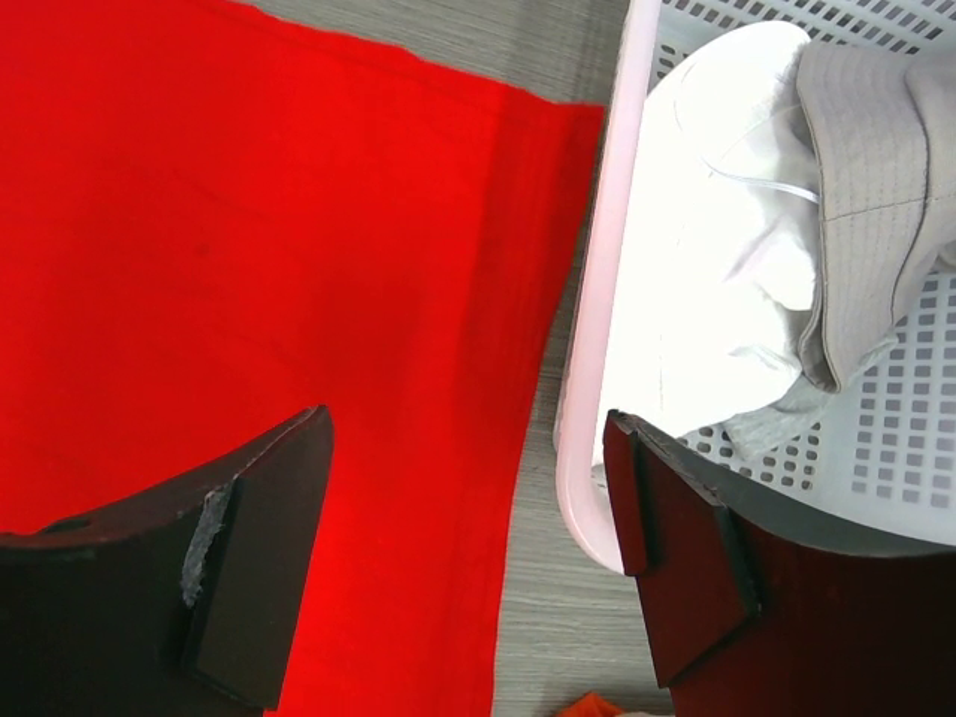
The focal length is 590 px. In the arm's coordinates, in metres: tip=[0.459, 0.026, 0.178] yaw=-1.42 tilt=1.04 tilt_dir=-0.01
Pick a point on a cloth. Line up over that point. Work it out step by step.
Cloth: pixel (877, 105)
Spot straight below the gripper: (391, 435)
Offset right in the image ≈ 0.213 m
Offset up in the image ≈ 0.158 m
Image right, in the arm's axes = (cos(yaw), sin(yaw)) = (cos(-1.42), sin(-1.42)) = (0.150, -0.989)
Image up, in the arm's axes = (-sin(yaw), cos(yaw)) = (0.989, 0.150)
Move = offset right × image right + offset up × image up = 0.213 × (0.150, -0.989) + 0.158 × (0.989, 0.150) = (0.188, -0.187) m
New position = tip + move = (0.459, 0.026) + (0.188, -0.187) = (0.647, -0.161) m
Distance to move = √(0.188² + (-0.187)²) = 0.265 m
Lined up already (within 0.02 m)? 0.265 ≥ 0.02, so no
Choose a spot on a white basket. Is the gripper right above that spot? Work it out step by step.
White basket: pixel (874, 463)
Spot straight below the gripper: (391, 435)
Offset right in the image ≈ 0.288 m
Offset up in the image ≈ -0.013 m
Image right, in the arm's axes = (cos(yaw), sin(yaw)) = (cos(-1.42), sin(-1.42)) = (0.150, -0.989)
Image up, in the arm's axes = (-sin(yaw), cos(yaw)) = (0.989, 0.150)
Move = offset right × image right + offset up × image up = 0.288 × (0.150, -0.989) + (-0.013) × (0.989, 0.150) = (0.030, -0.287) m
New position = tip + move = (0.459, 0.026) + (0.030, -0.287) = (0.489, -0.261) m
Distance to move = √(0.030² + (-0.287)²) = 0.289 m
Lined up (within 0.02 m)? 0.289 ≥ 0.02, so no
